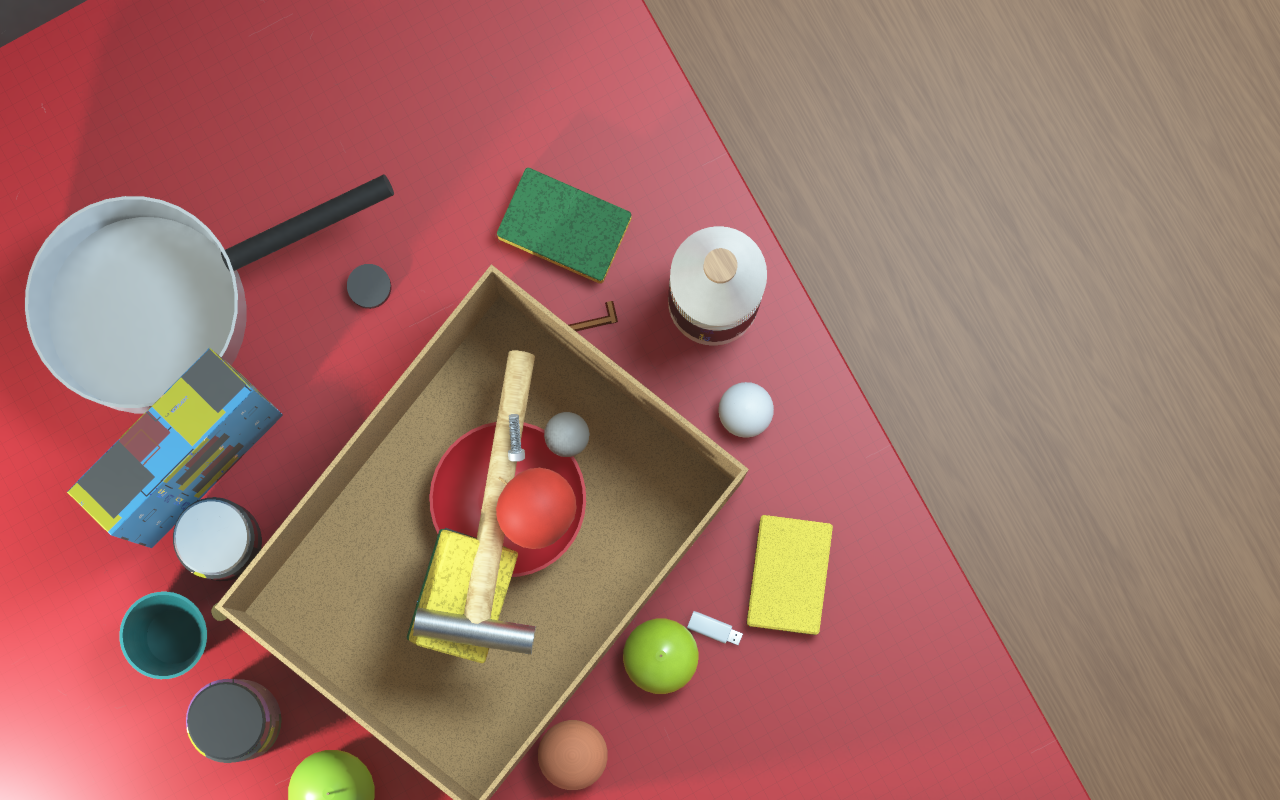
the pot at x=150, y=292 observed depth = 12.5ft
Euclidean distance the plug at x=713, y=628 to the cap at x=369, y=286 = 1.5ft
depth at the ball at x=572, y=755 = 12.2ft
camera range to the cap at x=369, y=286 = 12.5ft
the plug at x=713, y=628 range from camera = 12.4ft
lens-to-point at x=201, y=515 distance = 12.1ft
